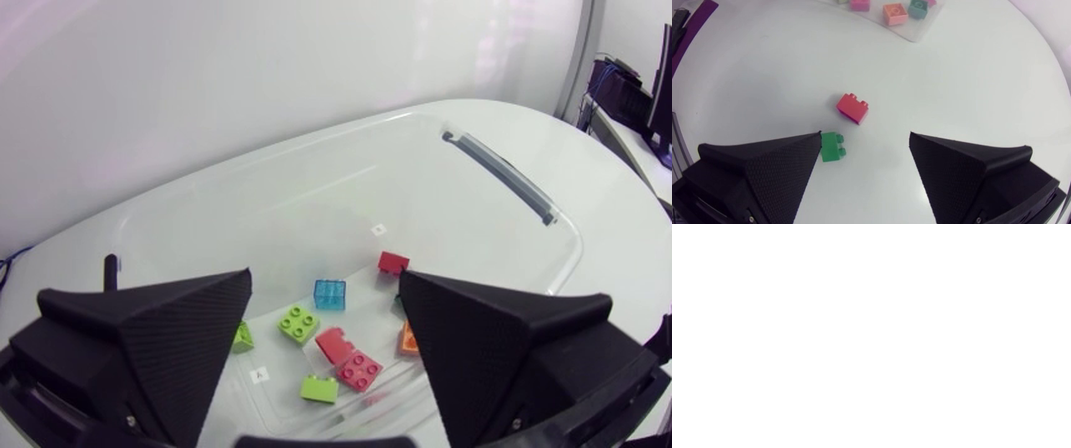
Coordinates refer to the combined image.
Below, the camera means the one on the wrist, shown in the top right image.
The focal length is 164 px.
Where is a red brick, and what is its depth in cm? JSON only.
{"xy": [852, 107], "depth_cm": 17.9}
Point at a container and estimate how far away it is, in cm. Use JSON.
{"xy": [908, 25], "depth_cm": 25.1}
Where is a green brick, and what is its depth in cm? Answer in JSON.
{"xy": [833, 147], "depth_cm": 16.5}
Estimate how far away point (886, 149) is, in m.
0.194
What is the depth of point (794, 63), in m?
0.229
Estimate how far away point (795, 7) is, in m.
0.267
